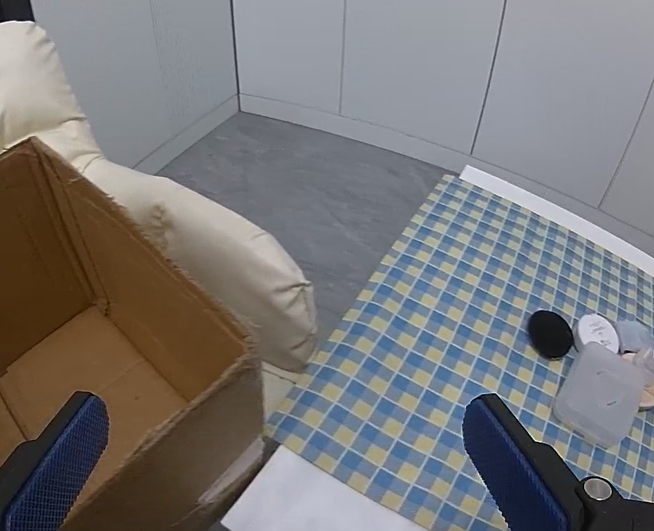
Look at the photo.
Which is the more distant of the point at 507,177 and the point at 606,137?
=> point at 507,177
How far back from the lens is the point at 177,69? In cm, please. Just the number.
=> 118.3
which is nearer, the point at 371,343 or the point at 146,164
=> point at 371,343
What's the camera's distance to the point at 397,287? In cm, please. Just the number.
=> 41.9
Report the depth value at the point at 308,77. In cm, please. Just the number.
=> 137.0
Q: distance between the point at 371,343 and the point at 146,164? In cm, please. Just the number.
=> 112.9
